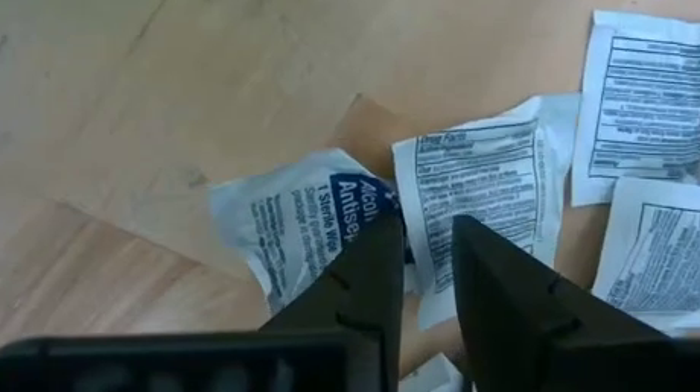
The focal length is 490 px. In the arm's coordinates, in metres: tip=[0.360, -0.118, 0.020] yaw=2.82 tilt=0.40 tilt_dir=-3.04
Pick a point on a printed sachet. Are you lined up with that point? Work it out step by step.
Printed sachet: at (483, 199)
Spot straight below the gripper: (421, 226)
Gap right in the image ≈ 0.015 m
Gap up in the image ≈ 0.005 m
Image right, in the arm's axes = (cos(yaw), sin(yaw)) = (cos(2.82), sin(2.82)) = (-0.949, 0.316)
Image up, in the arm's axes = (-sin(yaw), cos(yaw)) = (-0.316, -0.949)
Move = gap right * image right + gap up * image up = 0.015 * (-0.949, 0.316) + 0.005 * (-0.316, -0.949) = (-0.016, 0.000) m
Goal = tip + move = (0.360, -0.118) + (-0.016, 0.000) = (0.344, -0.118) m
Distance to move = sqrt((-0.016)^2 + 0.000^2) = 0.016 m
Lined up (within 0.02 m)? 0.016 < 0.02, so yes
